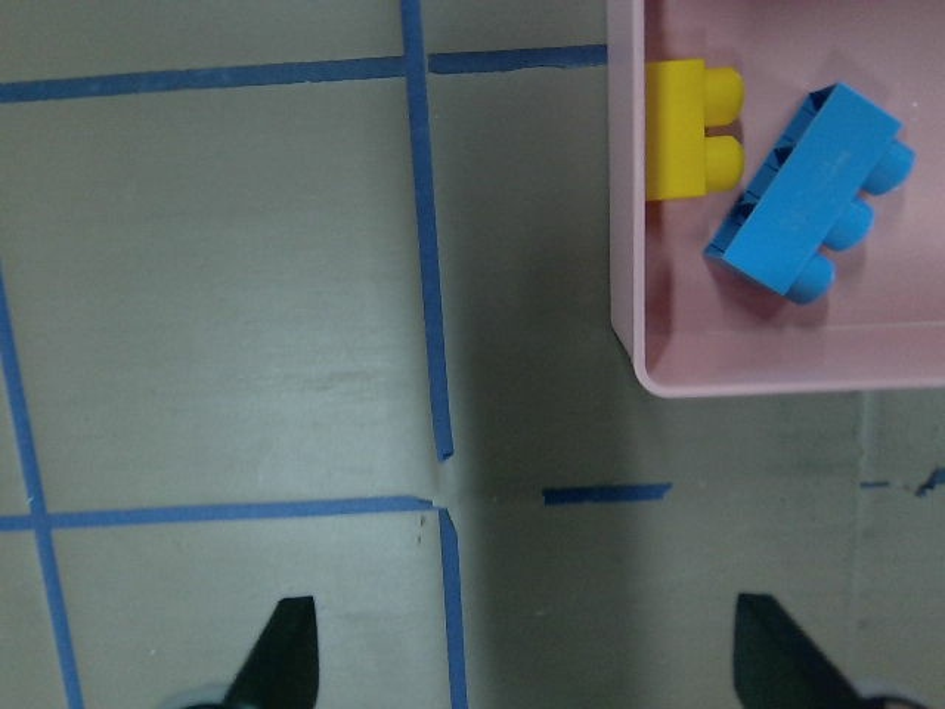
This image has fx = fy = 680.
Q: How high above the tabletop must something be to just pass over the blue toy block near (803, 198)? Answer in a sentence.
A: Its top is 3.7 cm up.
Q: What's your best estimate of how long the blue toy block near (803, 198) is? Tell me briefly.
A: Around 9.6 cm, longest side.
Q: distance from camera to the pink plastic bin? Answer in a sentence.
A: The pink plastic bin sits about 37.4 cm away.
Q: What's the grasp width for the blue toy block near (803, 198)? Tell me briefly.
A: About 5.9 cm across.
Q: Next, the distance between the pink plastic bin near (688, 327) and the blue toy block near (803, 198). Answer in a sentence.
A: My estimate is 8.6 cm.
